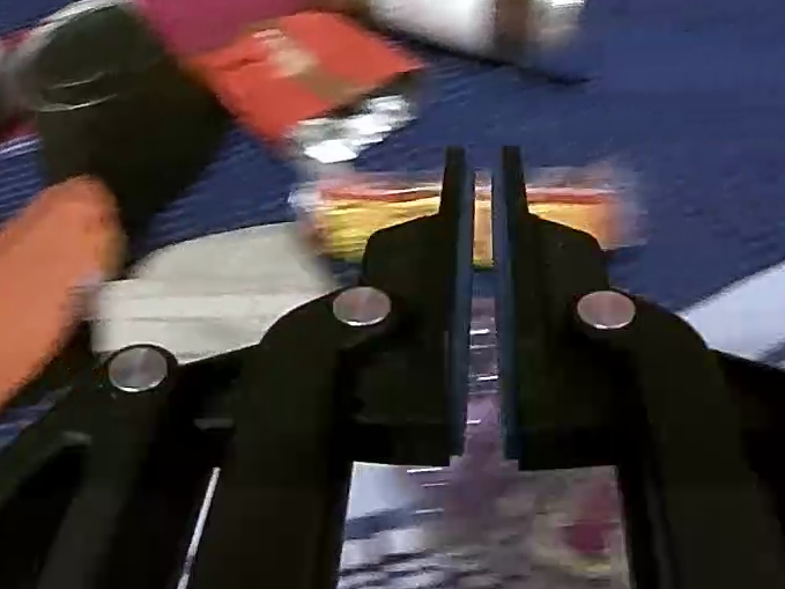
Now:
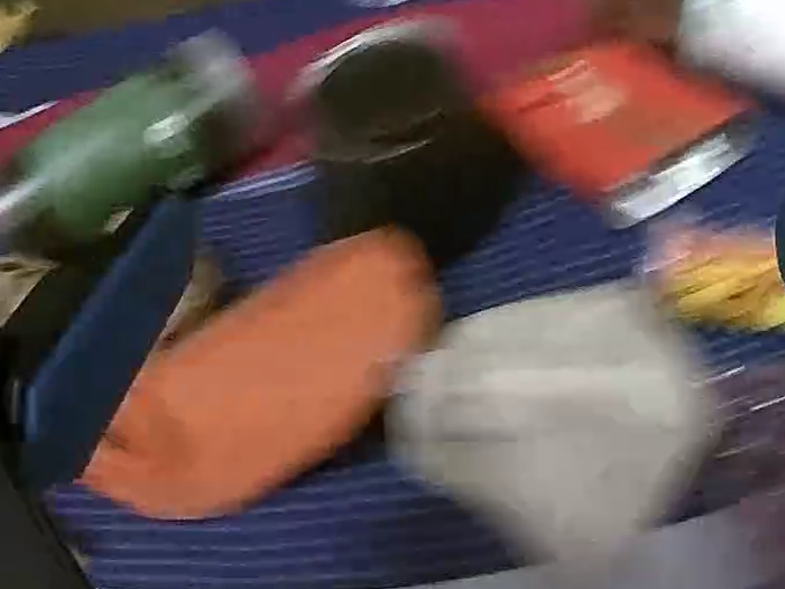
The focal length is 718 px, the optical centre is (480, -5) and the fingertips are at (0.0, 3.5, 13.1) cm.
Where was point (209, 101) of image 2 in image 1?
out of view
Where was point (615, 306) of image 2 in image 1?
[275, 241]
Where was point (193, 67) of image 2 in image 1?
out of view
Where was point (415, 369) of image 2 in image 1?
[106, 298]
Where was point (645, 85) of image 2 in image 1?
[338, 43]
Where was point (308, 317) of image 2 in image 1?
[25, 256]
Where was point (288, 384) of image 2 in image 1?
[13, 315]
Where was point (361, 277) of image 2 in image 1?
[62, 220]
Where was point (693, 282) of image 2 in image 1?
[342, 219]
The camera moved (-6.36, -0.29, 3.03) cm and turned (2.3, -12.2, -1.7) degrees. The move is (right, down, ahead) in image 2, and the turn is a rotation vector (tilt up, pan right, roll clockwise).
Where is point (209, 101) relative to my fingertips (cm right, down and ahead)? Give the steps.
Same point in image 1: out of view, so can't triangulate
Estimated depth ≈ 28.8 cm
Right of the camera ≈ -11.5 cm
Down from the camera ≈ 4.5 cm
From the fingertips = (right, down, depth) − fingertips = (-11.5, 4.5, 28.8) − (0.0, 3.5, 13.1) = (-11.5, 1.0, 15.7) cm
Between the fingers? no
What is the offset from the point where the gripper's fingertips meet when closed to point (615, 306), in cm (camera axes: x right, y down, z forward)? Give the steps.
Same point in image 1: (275, 241)
Lens distortion: too large to triangulate
Estimated depth ≈ 19.5 cm
Right of the camera ≈ 4.0 cm
Down from the camera ≈ 9.2 cm
From the fingertips = (right, down, depth) − fingertips = (4.0, 9.2, 19.5) − (0.0, 3.5, 13.1) = (4.0, 5.7, 6.4) cm
Between the fingers? no
